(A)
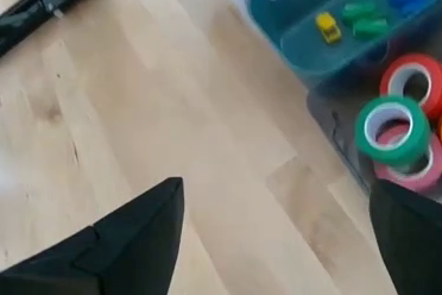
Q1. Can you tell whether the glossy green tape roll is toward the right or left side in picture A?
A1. Right

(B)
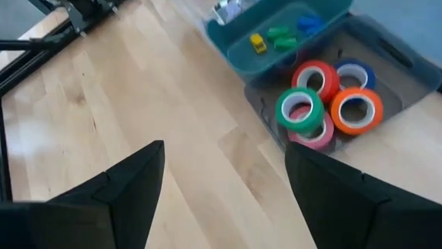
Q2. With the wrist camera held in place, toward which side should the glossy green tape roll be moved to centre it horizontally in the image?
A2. Left

